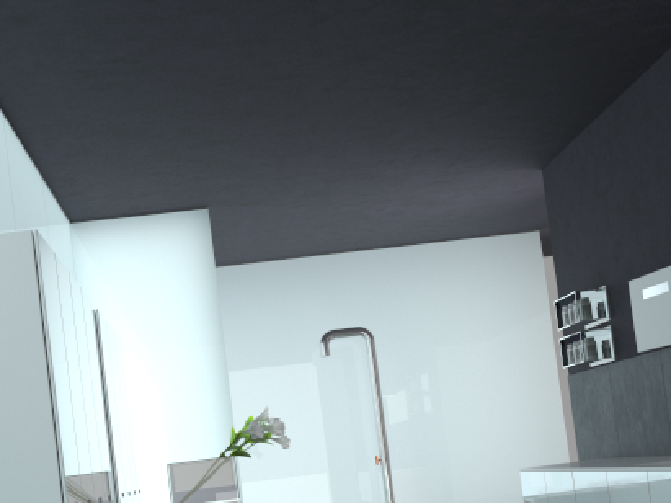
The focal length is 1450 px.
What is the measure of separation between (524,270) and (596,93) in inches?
264

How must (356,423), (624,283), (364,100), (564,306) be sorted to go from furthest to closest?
(356,423), (564,306), (624,283), (364,100)

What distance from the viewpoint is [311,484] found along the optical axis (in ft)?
55.1

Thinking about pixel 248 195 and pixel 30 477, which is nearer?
pixel 30 477

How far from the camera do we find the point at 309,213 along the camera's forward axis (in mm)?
14329

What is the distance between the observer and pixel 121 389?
37.3 ft

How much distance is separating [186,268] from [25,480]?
6.77m

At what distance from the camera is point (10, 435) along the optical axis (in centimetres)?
652

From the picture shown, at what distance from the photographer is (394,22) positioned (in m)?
8.41

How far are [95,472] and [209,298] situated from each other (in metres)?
5.17

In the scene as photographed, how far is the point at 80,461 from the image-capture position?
7.33 meters

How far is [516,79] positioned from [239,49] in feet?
7.74

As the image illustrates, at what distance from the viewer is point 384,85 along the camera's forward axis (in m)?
9.80

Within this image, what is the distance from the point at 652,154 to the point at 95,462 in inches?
182

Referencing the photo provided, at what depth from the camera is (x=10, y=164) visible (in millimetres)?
9333

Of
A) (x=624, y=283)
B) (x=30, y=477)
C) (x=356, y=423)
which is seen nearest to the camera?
(x=30, y=477)

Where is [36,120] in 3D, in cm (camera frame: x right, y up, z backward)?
(-195, 85, -954)

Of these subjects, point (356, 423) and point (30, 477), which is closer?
point (30, 477)

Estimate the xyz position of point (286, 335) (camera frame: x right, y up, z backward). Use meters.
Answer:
(-0.58, -0.99, -17.04)

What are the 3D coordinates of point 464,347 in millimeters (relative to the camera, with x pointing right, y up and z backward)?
(1531, -1137, -17175)

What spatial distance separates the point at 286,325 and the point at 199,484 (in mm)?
5067

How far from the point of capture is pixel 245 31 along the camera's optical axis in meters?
8.23

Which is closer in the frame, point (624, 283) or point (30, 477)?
point (30, 477)
